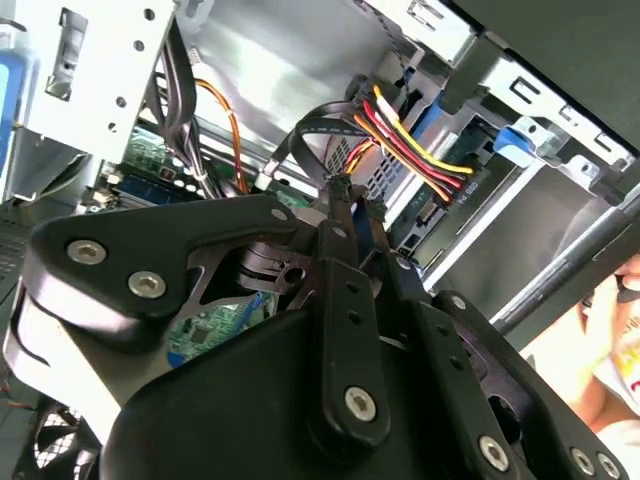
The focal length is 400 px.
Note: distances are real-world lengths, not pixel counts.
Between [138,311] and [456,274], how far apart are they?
246 millimetres

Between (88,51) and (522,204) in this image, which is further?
(522,204)

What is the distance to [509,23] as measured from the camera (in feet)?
0.41

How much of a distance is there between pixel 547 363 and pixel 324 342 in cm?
48.7

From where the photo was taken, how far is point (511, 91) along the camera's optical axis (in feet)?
0.46

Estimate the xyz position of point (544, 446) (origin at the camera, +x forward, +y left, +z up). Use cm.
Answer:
(8.2, -4.7, -4.4)

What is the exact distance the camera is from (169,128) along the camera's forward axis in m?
0.20

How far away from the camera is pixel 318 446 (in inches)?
2.41

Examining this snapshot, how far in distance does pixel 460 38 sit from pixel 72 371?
0.14 metres

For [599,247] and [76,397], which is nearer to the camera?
[76,397]

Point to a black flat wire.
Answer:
(298,145)

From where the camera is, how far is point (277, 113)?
301mm

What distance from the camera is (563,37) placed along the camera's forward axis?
0.419ft

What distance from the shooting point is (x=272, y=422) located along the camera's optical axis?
0.204 feet

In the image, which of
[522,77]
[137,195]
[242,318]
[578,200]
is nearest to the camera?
[522,77]

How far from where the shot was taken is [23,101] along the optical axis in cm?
13.0

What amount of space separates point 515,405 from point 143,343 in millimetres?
86

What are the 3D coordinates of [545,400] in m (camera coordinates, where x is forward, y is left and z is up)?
(0.091, -0.052, -0.038)
